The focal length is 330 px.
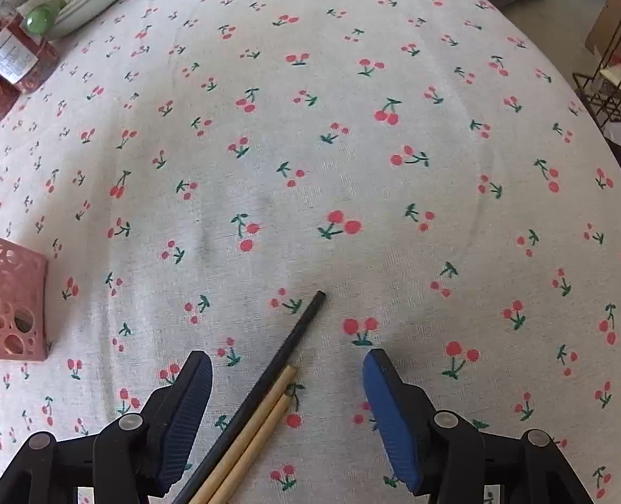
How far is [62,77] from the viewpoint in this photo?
0.690 feet

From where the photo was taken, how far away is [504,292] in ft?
0.40

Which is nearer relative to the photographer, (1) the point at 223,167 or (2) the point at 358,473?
(2) the point at 358,473

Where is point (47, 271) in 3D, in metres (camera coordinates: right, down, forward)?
(-0.162, 0.009, 0.157)

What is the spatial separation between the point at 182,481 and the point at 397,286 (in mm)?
130

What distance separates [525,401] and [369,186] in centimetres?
11.6

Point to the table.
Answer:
(341,110)

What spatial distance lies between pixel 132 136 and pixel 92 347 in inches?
4.94

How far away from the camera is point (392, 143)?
0.482 ft

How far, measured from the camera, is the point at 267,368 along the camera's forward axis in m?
0.13

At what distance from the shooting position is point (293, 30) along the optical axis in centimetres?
17.8

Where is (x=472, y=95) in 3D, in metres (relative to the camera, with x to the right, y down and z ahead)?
(0.088, -0.084, 0.149)

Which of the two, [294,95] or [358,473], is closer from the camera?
[358,473]

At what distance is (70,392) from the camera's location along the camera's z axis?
13.4cm

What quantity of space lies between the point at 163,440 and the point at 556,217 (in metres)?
0.17

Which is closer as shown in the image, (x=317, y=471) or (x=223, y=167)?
(x=317, y=471)

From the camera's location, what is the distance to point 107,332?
0.461ft

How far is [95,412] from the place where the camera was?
0.424 ft
